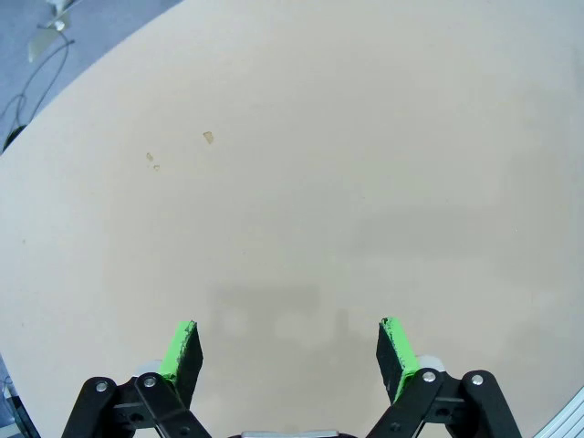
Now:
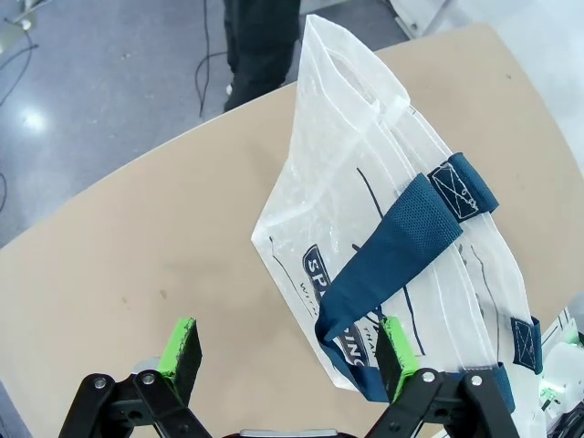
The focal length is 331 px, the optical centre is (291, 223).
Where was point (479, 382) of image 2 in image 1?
on the gripper
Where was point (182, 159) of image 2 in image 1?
out of view
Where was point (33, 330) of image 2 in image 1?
[27, 233]
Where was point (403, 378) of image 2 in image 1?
on the gripper
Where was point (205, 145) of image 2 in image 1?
out of view
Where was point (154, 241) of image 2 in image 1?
[196, 72]
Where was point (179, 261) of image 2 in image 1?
[231, 88]
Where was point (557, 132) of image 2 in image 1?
out of view
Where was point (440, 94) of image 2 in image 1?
out of view
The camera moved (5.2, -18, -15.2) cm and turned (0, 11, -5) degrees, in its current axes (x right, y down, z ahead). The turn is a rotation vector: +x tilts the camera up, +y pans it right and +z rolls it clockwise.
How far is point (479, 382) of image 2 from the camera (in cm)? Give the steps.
Same point in image 1: it moves with the camera, so can't triangulate
Depth by eye: about 8.4 cm
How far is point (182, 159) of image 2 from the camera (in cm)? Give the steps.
Same point in image 1: out of view, so can't triangulate
Depth by eye: about 44.1 cm
